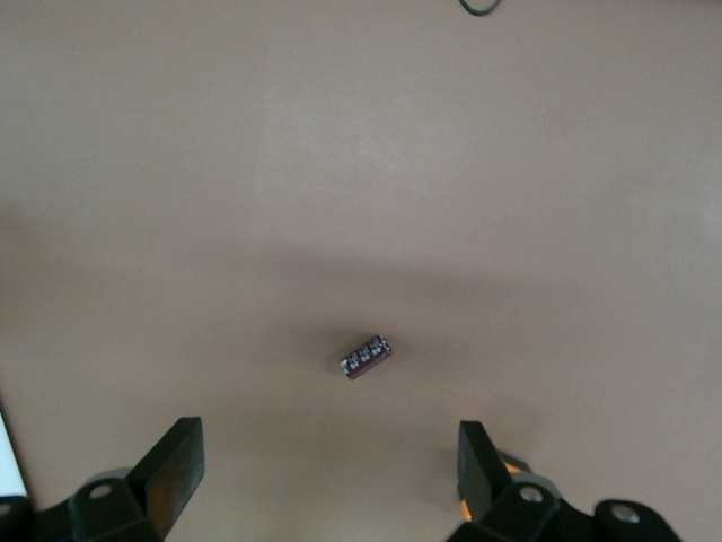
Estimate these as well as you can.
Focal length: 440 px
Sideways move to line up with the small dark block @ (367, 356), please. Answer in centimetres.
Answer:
Right by 1.8 centimetres.
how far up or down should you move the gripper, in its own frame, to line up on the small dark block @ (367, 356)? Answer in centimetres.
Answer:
Down by 8.8 centimetres.
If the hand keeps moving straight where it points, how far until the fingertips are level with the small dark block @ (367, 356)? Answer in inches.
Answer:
14.7 inches.
